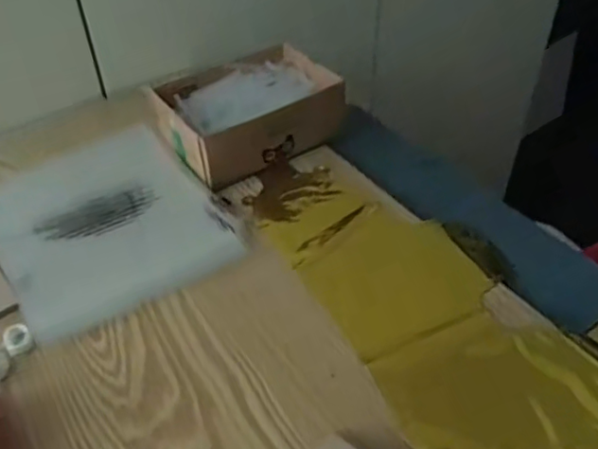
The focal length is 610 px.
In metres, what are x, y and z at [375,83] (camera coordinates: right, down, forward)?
(0.128, -0.236, 1.036)

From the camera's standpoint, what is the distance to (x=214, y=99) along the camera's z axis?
69.7 centimetres

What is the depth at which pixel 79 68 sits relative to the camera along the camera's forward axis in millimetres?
748

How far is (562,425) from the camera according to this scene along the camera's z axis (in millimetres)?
458

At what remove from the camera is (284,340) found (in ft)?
1.679

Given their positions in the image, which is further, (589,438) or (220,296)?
(220,296)

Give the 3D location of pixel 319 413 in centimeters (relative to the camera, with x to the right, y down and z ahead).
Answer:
(1.5, 14.2, 46.1)

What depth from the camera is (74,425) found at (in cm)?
45.6

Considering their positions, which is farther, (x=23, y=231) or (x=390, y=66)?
(x=390, y=66)

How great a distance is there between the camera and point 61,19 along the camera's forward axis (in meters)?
0.711

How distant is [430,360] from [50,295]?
33.6cm

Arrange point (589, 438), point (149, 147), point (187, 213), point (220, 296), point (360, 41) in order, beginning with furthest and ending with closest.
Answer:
1. point (360, 41)
2. point (149, 147)
3. point (187, 213)
4. point (220, 296)
5. point (589, 438)

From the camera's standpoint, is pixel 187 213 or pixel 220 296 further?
pixel 187 213

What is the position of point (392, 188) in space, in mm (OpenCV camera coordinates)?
(113, -44, 747)

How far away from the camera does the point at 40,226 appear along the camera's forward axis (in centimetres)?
60.3

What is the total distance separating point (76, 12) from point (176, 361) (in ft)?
1.512

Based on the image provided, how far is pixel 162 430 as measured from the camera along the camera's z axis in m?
0.456

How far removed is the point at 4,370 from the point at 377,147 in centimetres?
47.0

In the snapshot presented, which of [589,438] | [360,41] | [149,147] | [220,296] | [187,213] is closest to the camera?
[589,438]

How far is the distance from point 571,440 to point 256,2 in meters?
0.749

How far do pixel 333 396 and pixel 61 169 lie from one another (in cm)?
39.7

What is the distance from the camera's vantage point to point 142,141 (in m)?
0.685

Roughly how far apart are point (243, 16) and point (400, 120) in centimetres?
31.6
